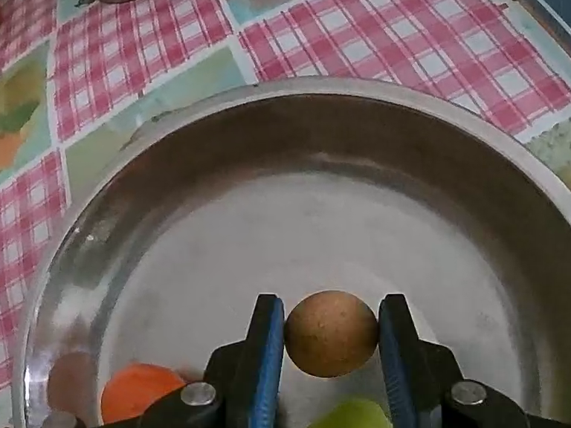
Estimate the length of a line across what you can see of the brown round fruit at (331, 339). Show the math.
Physical size ≈ 2.4 cm
Edge pixels: (331, 290), (331, 377)
Size in pixels = 377 − 290 = 87 px
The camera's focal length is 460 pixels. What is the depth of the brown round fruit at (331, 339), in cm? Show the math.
Depth = focal length × physical size / size in pixels = 460 × 2.4 / 87 = 12.7 cm
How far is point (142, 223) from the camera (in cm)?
18.5
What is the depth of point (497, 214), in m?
0.149
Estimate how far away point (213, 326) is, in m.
0.174
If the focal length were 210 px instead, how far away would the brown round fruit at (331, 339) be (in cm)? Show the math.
Depth = focal length × physical size / size in pixels = 210 × 2.4 / 87 = 5.8 cm
